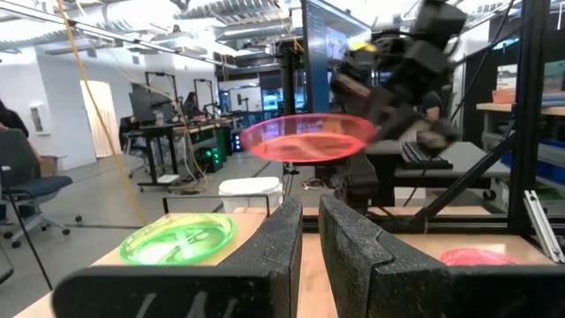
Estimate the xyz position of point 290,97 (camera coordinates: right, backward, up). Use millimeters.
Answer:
(24, -1138, 256)

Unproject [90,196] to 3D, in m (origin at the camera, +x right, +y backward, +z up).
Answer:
(-2.771, -4.035, -0.492)

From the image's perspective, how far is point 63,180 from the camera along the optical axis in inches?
118.25

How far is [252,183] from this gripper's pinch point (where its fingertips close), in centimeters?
200.6

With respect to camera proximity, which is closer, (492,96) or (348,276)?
(348,276)

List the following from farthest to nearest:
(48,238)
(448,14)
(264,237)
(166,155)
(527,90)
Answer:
(166,155), (48,238), (527,90), (448,14), (264,237)

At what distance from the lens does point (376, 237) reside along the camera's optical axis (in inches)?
2.76

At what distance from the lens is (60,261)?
2315 mm

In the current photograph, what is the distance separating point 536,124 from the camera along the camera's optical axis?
60.2 centimetres

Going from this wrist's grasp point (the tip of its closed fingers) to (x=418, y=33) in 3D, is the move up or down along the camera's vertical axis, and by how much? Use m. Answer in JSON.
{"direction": "up", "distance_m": 0.200}

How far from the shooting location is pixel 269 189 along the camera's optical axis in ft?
6.443

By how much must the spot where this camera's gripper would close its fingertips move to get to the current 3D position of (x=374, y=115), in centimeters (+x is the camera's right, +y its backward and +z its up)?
(11.1, -27.6, 8.2)

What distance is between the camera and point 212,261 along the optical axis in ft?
1.189

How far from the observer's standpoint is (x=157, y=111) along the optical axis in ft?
13.310

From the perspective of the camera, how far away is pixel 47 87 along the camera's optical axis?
511.4 cm

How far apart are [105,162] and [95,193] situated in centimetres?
189.9

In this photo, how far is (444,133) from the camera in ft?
1.226

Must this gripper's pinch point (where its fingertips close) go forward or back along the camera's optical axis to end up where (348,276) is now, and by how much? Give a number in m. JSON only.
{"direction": "back", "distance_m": 0.037}

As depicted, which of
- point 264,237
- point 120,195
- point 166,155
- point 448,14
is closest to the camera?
point 264,237

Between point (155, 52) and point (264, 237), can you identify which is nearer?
point (264, 237)

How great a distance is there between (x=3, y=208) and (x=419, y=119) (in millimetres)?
3810

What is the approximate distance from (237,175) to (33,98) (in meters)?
4.002

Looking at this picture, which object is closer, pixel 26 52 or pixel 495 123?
pixel 495 123

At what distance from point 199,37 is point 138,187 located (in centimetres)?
308.5

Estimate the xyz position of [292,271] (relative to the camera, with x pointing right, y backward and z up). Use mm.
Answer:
(2, -68, -26)

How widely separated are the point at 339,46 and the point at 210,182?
136.62 inches

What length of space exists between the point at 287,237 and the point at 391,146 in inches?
42.72
